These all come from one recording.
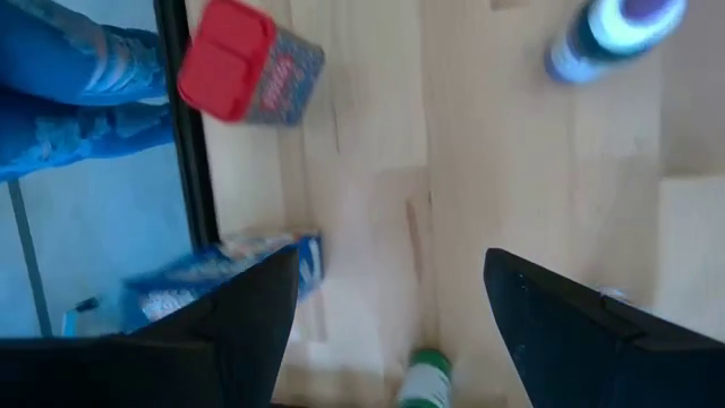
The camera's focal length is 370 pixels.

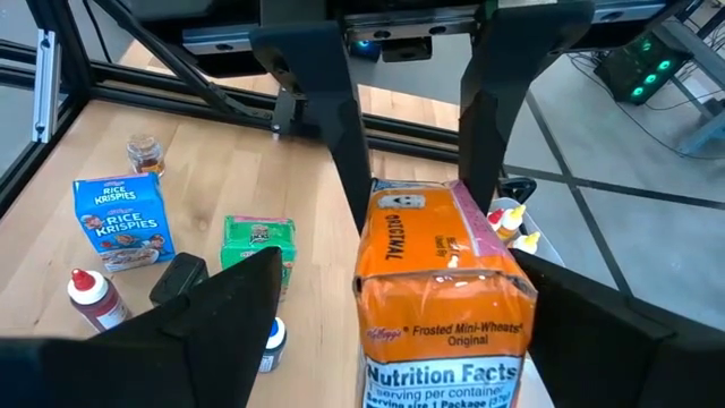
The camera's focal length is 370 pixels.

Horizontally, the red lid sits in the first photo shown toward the left.
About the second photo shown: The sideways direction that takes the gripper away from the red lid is right.
